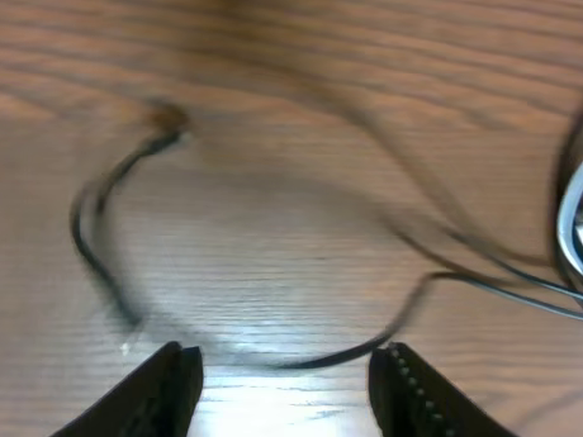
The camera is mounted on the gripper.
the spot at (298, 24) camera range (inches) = 9
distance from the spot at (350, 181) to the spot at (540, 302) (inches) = 6
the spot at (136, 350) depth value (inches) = 9
